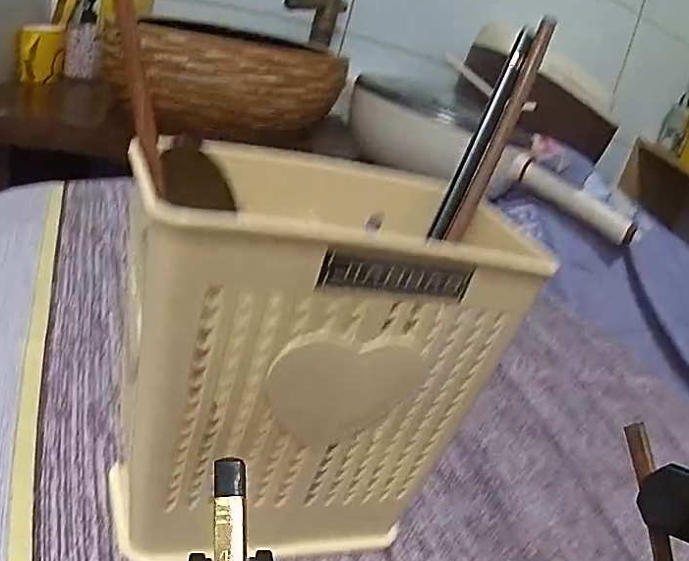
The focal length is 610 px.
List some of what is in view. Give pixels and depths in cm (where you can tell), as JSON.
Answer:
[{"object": "wooden-handled spoon", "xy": [195, 175], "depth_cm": 20.4}, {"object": "gold band", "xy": [229, 529]}, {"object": "cream plastic utensil basket", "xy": [332, 362], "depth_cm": 18.9}]

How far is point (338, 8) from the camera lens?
1.056m

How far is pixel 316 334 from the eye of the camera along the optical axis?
18.3 centimetres

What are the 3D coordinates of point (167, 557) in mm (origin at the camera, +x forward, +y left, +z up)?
(219, 71, -112)

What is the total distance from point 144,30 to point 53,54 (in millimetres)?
330

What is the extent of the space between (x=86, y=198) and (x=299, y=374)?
387mm

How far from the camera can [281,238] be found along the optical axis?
161 millimetres

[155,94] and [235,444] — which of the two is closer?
[235,444]

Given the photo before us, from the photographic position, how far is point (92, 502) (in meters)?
0.235

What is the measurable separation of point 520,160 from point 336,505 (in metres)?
0.705

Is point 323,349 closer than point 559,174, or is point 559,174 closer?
point 323,349

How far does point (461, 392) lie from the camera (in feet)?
0.743

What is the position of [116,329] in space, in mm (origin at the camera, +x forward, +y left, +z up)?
(355, 141, -28)

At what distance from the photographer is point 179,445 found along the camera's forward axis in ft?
0.619

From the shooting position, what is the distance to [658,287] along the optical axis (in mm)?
789

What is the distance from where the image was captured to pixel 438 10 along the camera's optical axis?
114.0cm

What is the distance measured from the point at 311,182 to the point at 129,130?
62.3 cm

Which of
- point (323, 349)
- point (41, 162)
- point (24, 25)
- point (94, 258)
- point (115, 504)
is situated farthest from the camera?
point (24, 25)
